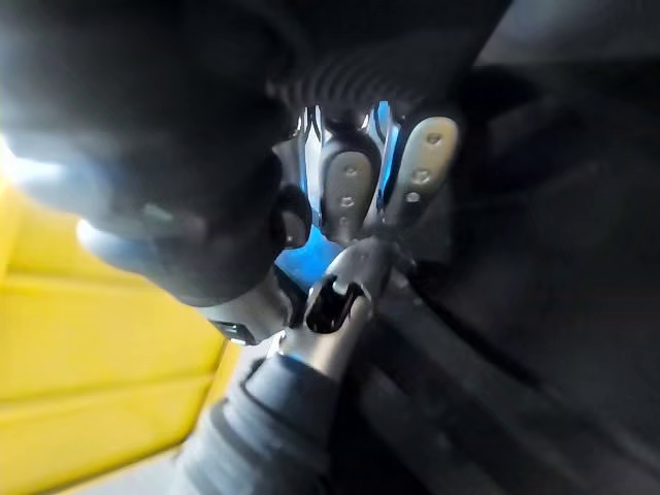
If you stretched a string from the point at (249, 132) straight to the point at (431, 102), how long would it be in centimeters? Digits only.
4.9
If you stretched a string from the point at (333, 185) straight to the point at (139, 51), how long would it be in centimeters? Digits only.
6.7
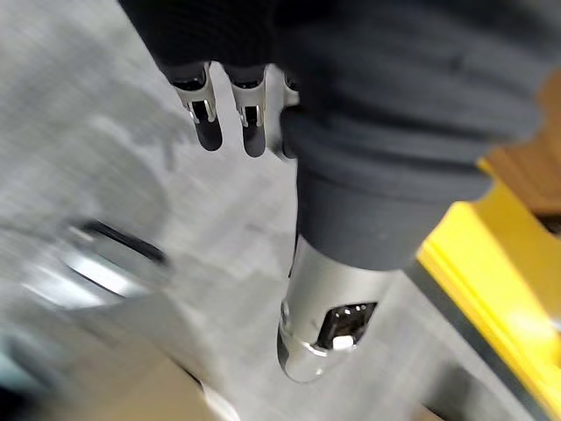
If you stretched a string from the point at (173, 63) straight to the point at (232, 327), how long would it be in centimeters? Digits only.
52.3
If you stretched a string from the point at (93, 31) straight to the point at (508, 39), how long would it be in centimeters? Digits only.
68.3
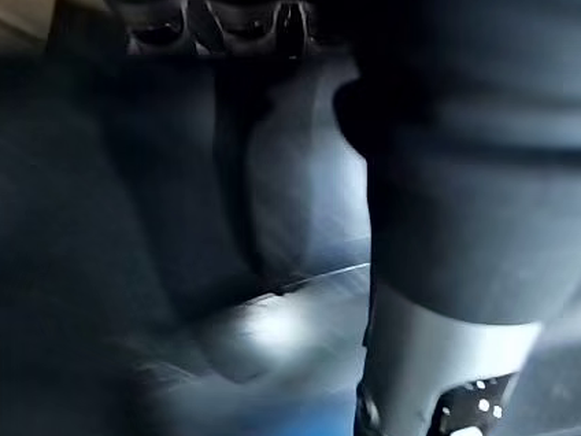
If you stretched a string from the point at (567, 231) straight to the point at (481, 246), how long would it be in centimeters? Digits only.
1.2
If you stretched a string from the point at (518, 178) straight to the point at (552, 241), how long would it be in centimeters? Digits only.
1.2
